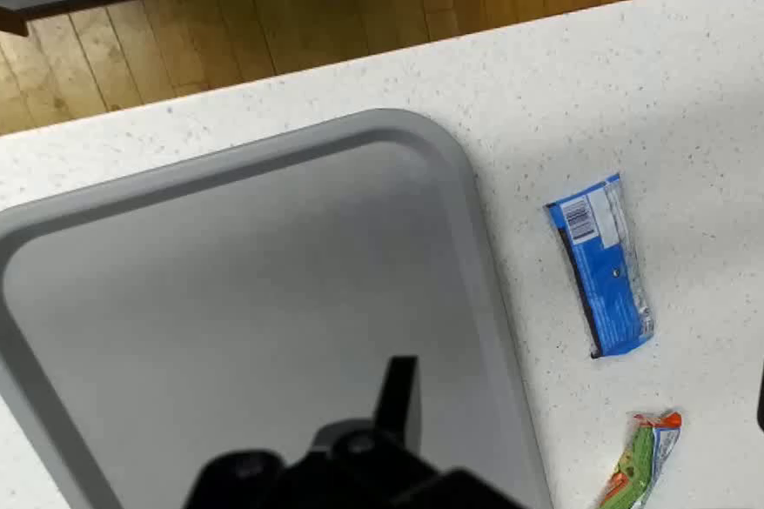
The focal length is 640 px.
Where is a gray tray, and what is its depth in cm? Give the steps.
Position in the image: (192, 298)
Edge pixels: (17, 418), (502, 304)
Size in pixels = √((502 − 17)² + (418 − 304)²) = 498 px
Actual size ≈ 30.4 cm
Distance = focal length × actual size / size in pixels = 640 × 30.4 / 498 = 39.1 cm
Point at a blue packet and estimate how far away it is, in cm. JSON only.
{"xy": [587, 214], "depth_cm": 43.1}
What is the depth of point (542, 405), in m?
0.493
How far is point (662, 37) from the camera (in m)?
0.421
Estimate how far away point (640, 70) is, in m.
0.424
